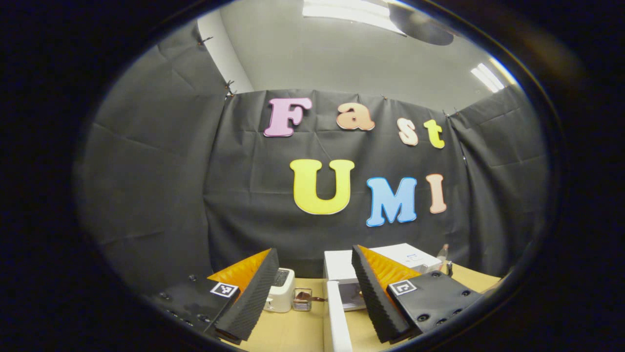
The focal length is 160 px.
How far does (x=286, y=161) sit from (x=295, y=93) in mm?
575

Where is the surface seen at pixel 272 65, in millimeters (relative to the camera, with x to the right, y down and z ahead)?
(-556, -1799, 1562)

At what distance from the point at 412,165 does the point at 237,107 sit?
125.3cm

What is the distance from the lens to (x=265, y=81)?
1.871 meters

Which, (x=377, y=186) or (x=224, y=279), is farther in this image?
(x=377, y=186)

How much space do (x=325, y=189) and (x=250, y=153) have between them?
477 millimetres

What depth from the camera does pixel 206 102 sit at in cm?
66.8

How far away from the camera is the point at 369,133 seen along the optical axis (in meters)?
0.895

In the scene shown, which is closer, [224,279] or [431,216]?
[224,279]

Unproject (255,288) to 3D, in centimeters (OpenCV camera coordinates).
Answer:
(-3.8, 8.2, 7.5)

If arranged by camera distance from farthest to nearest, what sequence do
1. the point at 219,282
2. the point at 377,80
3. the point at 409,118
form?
the point at 377,80 → the point at 409,118 → the point at 219,282

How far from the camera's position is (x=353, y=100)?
3.068ft

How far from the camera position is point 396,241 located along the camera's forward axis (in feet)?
2.546

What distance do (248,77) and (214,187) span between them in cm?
208.4

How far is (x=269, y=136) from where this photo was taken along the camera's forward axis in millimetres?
856

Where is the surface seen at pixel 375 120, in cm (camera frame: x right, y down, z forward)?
(42.0, -45.1, 91.0)

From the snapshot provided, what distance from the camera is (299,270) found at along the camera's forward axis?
71.6 cm

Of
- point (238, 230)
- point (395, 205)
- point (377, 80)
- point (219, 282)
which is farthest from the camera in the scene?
point (377, 80)

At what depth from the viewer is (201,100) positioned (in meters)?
0.620

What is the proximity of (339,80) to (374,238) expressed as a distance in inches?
90.62

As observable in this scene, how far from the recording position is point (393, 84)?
170.0 cm

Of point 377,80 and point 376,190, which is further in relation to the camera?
point 377,80

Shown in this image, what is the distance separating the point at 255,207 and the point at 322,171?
0.413 metres
